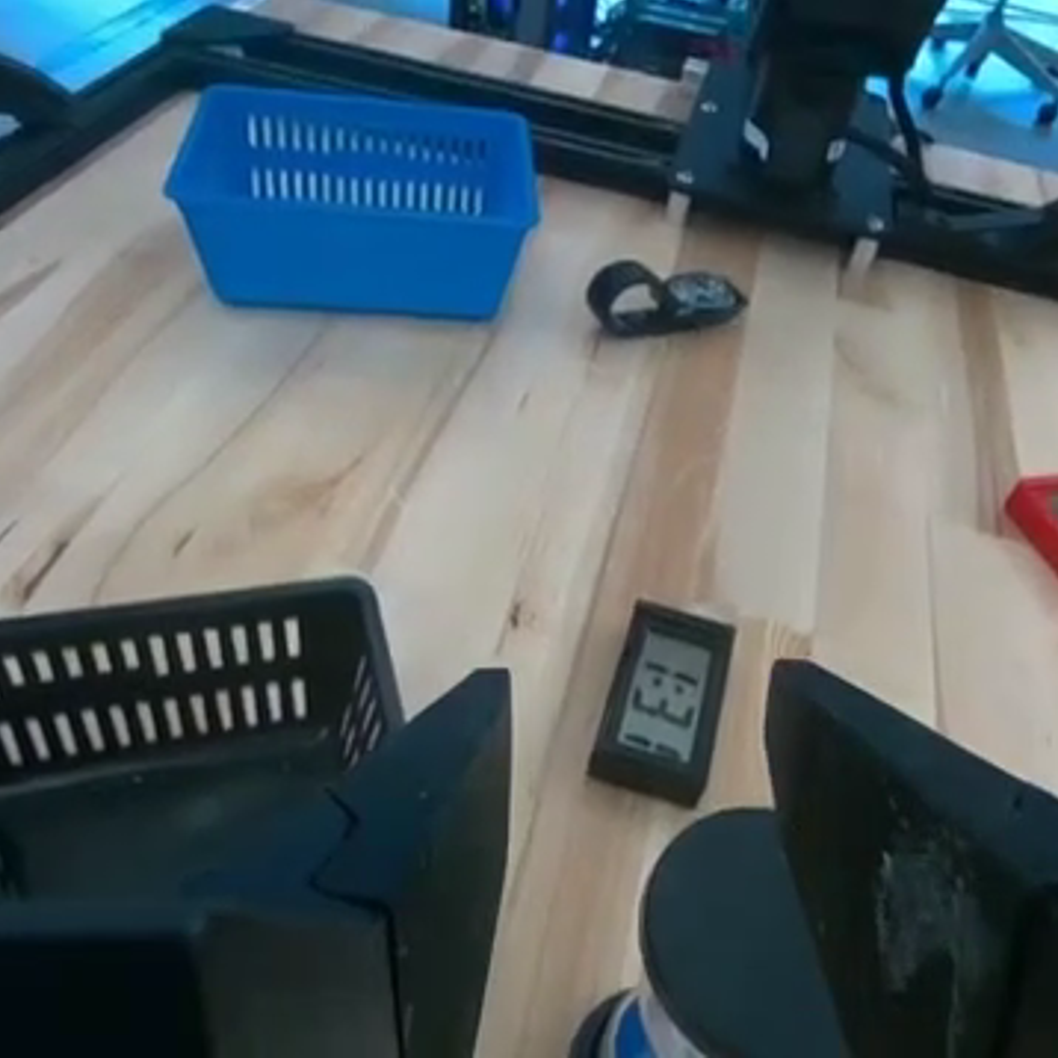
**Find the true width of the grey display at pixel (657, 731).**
2.4cm

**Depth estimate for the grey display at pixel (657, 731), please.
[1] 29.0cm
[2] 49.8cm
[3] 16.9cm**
1

